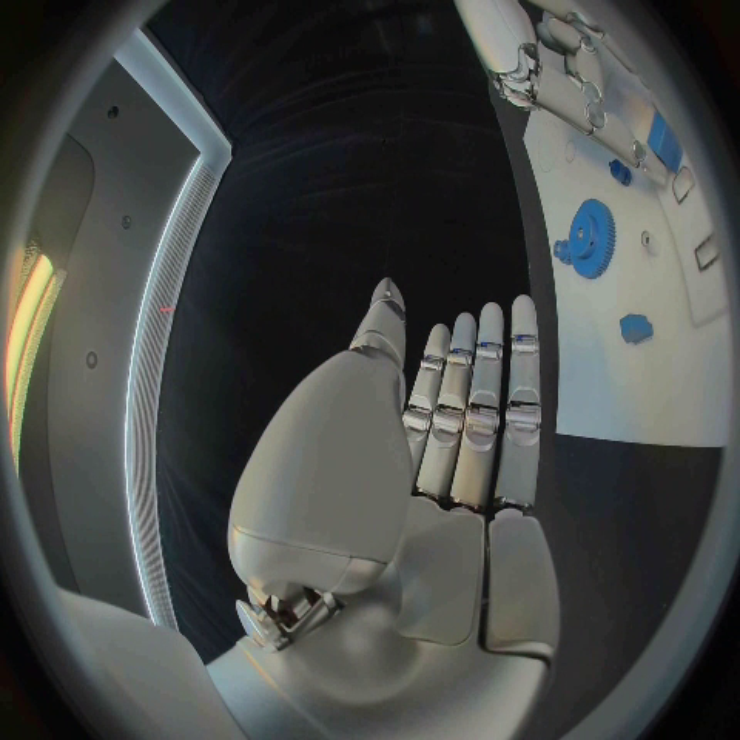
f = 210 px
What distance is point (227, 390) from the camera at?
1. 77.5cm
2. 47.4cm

1

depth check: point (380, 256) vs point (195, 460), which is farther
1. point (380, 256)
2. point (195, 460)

2

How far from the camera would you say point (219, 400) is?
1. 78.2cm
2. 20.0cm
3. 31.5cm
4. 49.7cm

1

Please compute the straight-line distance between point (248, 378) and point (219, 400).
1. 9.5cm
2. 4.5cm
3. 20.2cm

3

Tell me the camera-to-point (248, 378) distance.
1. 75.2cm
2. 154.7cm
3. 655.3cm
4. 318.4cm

1

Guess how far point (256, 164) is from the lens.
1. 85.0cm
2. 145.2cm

1

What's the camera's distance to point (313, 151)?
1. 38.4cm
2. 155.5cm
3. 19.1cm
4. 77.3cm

4

